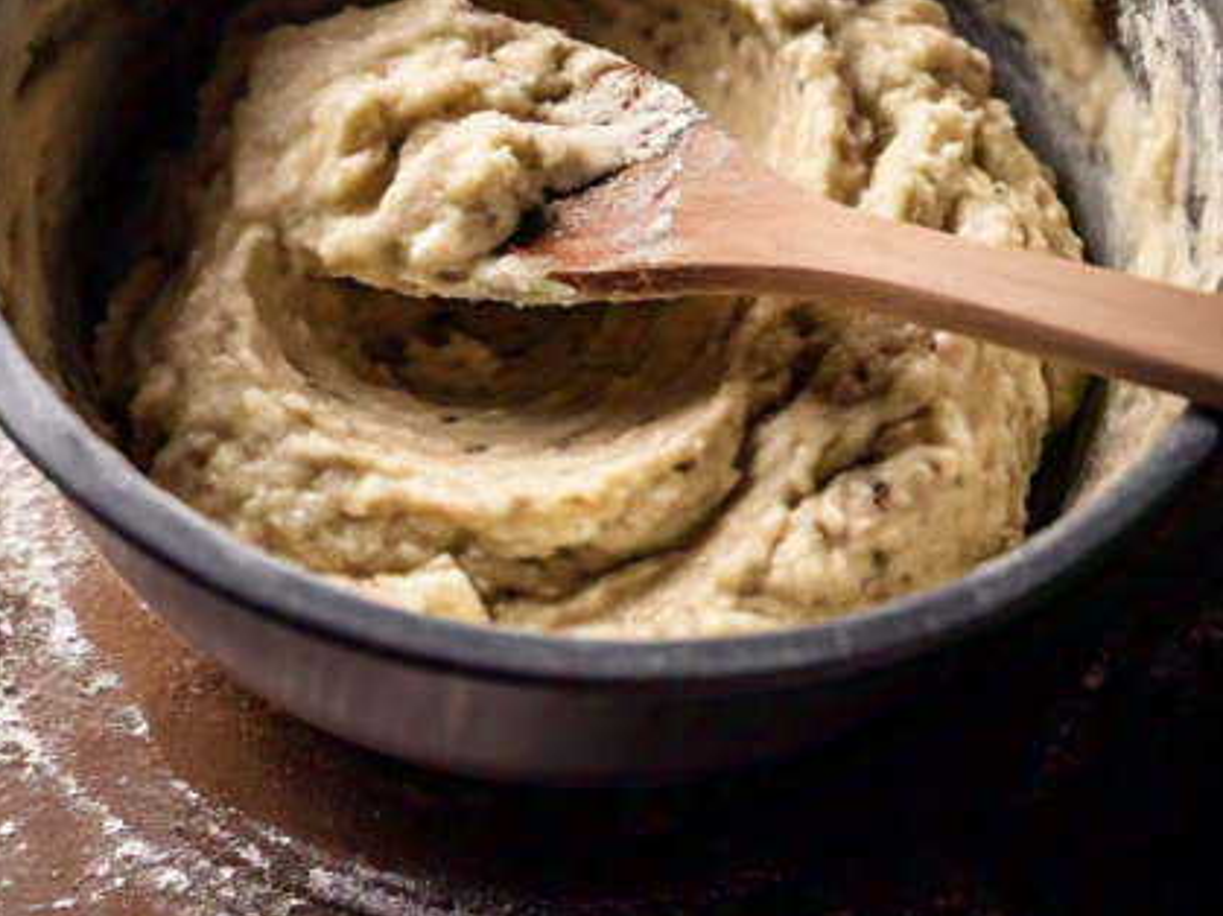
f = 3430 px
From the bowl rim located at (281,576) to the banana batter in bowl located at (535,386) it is 119 mm.
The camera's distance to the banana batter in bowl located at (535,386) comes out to 631 mm.
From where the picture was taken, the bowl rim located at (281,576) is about 522 mm away.
